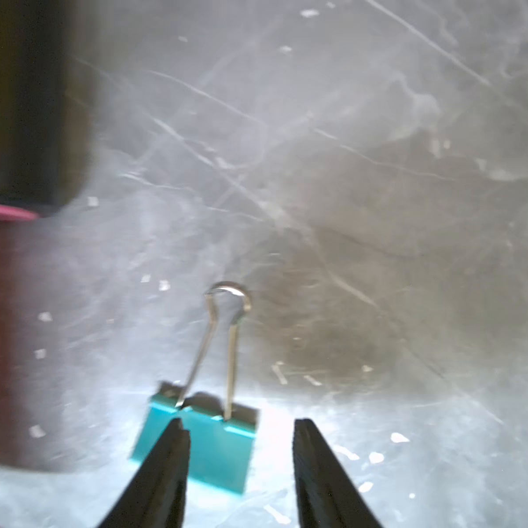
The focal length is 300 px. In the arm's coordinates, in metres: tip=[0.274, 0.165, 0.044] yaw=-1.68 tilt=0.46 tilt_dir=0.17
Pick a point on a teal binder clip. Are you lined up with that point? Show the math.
Teal binder clip: pixel (222, 433)
Spot straight below the gripper: (248, 380)
Gap right in the picture ≈ -0.012 m
Gap up in the picture ≈ -0.022 m
Picture right, in the arm's axes = (cos(yaw), sin(yaw)) = (cos(-1.68), sin(-1.68)) = (-0.109, -0.994)
Picture up, in the arm's axes = (-sin(yaw), cos(yaw)) = (0.994, -0.109)
Move = gap right × picture right + gap up × picture up = -0.012 × (-0.109, -0.994) + (-0.022) × (0.994, -0.109) = (-0.021, 0.014) m
New position = tip + move = (0.274, 0.165) + (-0.021, 0.014) = (0.253, 0.179) m
Length of the move = √((-0.021)² + 0.014²) = 0.025 m
Lined up (within 0.02 m)? 0.025 ≥ 0.02, so no
